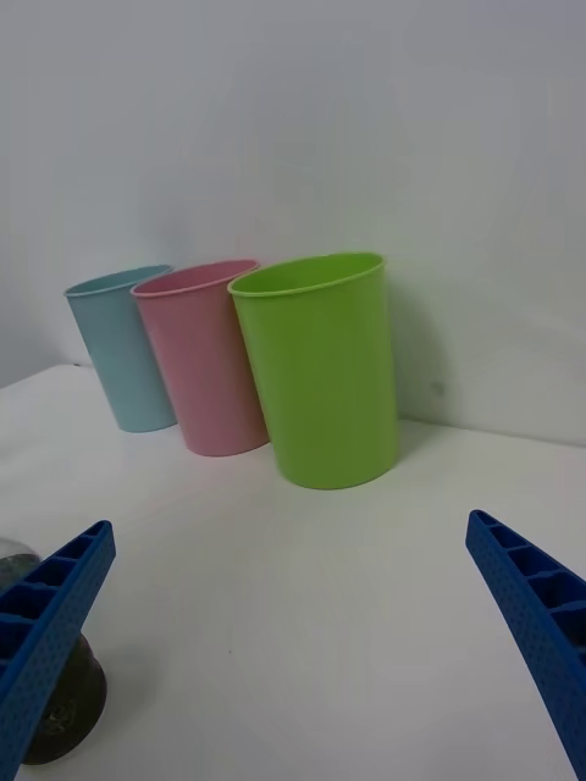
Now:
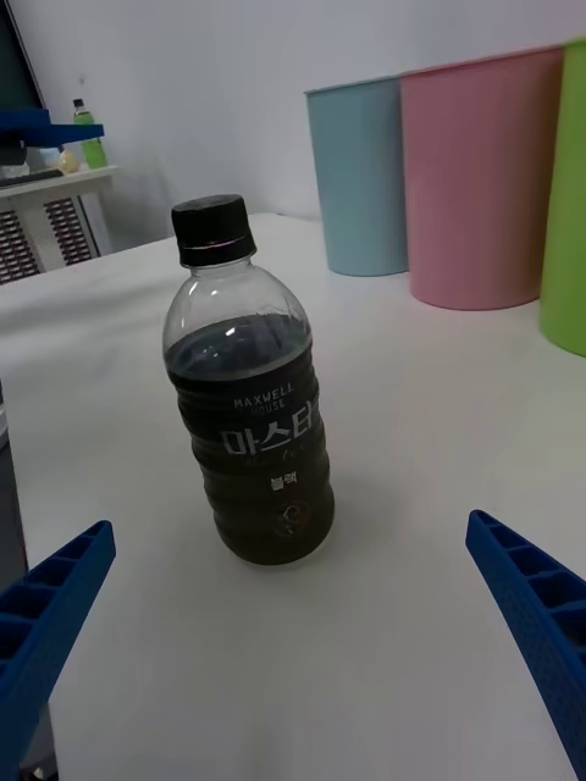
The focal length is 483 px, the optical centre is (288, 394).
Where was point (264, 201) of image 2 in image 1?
[59, 353]
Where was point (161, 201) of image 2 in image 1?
out of view
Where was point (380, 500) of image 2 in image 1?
[146, 665]
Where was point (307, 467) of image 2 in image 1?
[62, 673]
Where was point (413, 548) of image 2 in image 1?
[167, 702]
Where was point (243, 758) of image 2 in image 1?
out of view
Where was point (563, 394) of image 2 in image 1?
[285, 528]
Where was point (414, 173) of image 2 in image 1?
[160, 361]
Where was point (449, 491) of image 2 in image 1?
[198, 640]
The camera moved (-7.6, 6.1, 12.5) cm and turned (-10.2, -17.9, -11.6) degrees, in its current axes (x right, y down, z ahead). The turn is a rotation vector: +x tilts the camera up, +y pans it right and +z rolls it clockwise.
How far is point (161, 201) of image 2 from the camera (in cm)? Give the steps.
Same point in image 1: out of view, so can't triangulate
Depth by eye ~ 176.0 cm
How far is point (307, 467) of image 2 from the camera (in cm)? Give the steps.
Same point in image 1: (62, 673)
Lens distortion: too large to triangulate
Depth by eye ~ 23.4 cm
